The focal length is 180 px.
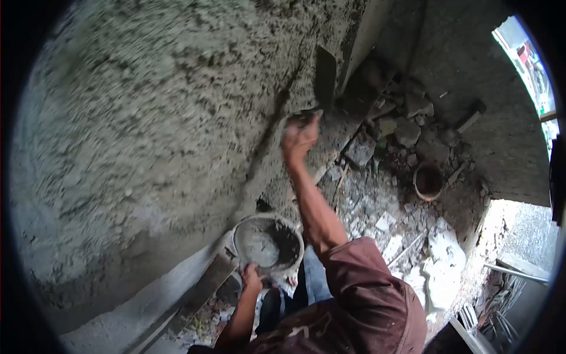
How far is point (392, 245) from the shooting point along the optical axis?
3.831 feet

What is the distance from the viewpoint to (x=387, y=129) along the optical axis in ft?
3.453

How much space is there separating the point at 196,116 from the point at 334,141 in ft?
3.063

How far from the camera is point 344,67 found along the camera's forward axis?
624mm

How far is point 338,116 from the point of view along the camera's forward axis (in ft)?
3.415

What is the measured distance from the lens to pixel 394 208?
3.821 feet

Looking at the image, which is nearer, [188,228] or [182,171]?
[182,171]

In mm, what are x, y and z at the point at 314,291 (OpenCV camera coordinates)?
(97, 405, 564)

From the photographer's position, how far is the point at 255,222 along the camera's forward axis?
0.712 meters

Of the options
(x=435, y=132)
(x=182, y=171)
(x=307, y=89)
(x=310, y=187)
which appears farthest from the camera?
(x=435, y=132)

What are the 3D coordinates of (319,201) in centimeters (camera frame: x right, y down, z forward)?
(6.9, 4.8, 39.3)

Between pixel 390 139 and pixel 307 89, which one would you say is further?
pixel 390 139

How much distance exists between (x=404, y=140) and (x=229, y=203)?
3.896ft

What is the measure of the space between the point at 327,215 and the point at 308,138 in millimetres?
174

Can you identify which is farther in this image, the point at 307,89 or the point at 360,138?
the point at 360,138

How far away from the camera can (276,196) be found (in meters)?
1.084

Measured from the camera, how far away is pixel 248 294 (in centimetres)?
45.5

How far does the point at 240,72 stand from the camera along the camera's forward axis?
0.208 metres

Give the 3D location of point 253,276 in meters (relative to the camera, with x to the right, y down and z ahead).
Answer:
(-0.107, 0.302, 0.503)

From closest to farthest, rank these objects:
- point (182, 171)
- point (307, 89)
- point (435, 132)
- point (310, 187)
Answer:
1. point (182, 171)
2. point (310, 187)
3. point (307, 89)
4. point (435, 132)

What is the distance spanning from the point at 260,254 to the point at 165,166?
658 mm

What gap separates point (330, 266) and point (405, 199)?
3.745 ft

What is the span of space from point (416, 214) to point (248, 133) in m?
1.366
